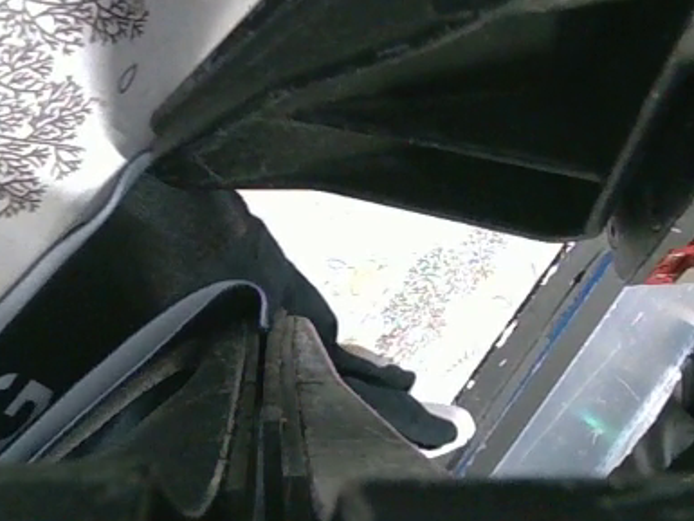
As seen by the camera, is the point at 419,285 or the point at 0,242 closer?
the point at 0,242

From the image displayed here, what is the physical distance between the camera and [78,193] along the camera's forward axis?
5.60 inches

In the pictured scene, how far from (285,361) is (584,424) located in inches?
21.10

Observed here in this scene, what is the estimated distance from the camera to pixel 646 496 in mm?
34

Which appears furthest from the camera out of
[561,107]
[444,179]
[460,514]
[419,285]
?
[419,285]

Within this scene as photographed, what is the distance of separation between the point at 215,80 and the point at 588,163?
6.1 cm

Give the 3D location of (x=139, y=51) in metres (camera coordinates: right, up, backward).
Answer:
(-0.038, 0.038, -0.137)

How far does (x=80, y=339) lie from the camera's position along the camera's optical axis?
0.511 feet

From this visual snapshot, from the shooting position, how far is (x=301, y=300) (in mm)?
208

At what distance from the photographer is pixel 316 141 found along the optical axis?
0.438 feet

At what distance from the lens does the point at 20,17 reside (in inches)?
4.57

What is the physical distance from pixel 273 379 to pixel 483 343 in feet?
0.844

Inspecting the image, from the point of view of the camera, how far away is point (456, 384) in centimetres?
35.4

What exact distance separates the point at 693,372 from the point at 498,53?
82.8cm

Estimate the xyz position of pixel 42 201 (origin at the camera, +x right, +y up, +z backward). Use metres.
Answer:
(-0.056, 0.011, -0.137)

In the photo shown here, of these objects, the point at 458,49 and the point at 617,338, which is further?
the point at 617,338

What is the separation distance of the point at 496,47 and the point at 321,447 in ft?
0.202

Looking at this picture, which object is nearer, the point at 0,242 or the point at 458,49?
the point at 458,49

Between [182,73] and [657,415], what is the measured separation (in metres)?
0.835

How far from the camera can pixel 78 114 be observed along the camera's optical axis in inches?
5.25

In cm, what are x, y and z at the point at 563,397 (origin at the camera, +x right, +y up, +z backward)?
(13.5, -8.6, -50.3)

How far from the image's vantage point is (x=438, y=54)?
110 millimetres

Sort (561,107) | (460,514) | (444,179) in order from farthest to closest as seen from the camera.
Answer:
(444,179), (561,107), (460,514)
